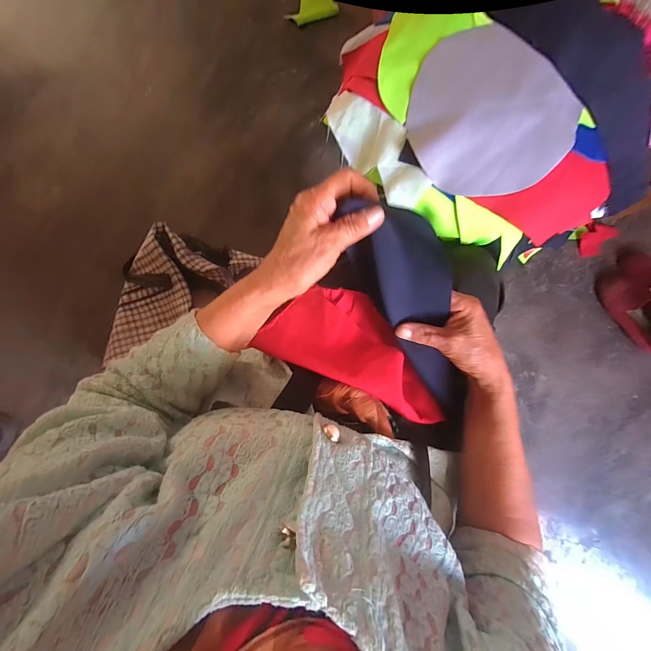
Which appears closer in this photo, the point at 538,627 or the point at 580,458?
the point at 538,627

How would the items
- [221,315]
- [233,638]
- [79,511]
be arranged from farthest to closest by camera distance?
[221,315] → [79,511] → [233,638]

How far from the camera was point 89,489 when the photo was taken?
176 millimetres

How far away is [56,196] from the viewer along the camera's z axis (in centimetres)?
82.9

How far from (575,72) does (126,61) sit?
1.06 m

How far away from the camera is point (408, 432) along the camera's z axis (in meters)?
0.37

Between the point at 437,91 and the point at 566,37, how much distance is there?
16.2 centimetres

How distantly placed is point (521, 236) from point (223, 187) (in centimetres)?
73.9

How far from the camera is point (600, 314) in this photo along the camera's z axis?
0.88 meters

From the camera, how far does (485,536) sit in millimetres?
330

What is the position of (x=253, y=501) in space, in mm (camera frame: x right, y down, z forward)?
(-46, 111, 201)

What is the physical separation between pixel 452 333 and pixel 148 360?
0.29 metres

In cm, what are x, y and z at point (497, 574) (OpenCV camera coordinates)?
(15.3, 22.1, 28.3)

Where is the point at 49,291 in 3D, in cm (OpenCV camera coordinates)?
(-74.2, -9.0, 85.7)

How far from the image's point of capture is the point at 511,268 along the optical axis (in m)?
0.86

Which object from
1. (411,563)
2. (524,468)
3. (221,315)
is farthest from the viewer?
(524,468)

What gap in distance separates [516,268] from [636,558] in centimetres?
86.8

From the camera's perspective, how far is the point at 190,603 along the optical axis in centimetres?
14.5

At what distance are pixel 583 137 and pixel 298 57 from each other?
806 millimetres

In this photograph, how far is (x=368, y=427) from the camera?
1.132ft

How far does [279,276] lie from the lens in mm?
263
